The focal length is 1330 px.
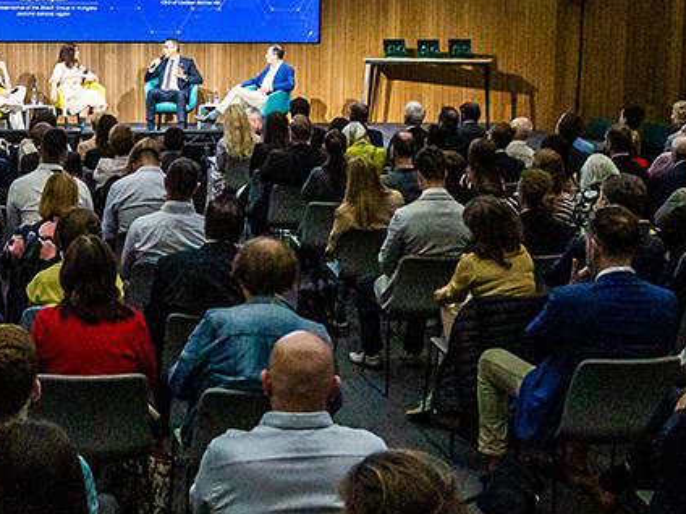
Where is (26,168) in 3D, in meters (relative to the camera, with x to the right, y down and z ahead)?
(-2.34, -0.66, 9.68)

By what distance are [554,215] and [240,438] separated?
3855 mm

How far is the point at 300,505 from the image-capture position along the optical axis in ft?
10.7

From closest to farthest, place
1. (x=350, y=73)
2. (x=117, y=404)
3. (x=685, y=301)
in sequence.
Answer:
1. (x=117, y=404)
2. (x=685, y=301)
3. (x=350, y=73)

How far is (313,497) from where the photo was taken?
3.25m

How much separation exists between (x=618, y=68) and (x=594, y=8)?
850 mm

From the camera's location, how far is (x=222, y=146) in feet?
33.7

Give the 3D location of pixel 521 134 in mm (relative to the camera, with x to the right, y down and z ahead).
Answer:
(1371, -964, 10881)

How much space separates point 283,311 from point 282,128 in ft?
18.8

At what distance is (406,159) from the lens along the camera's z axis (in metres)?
8.47

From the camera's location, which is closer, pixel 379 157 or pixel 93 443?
pixel 93 443

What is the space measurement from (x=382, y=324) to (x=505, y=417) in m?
2.60

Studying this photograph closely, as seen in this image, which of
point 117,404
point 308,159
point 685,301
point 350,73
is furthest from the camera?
point 350,73

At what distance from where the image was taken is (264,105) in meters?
15.3

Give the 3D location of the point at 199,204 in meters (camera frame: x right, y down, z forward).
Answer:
(-1.05, -0.38, 9.69)

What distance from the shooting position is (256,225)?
30.0 ft

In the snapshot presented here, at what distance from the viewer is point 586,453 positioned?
221 inches

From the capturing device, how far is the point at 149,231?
6.16 m

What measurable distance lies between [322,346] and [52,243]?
2.66m

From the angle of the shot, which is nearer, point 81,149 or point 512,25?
point 81,149

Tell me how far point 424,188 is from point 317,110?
32.4ft

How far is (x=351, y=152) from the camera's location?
8.73 m
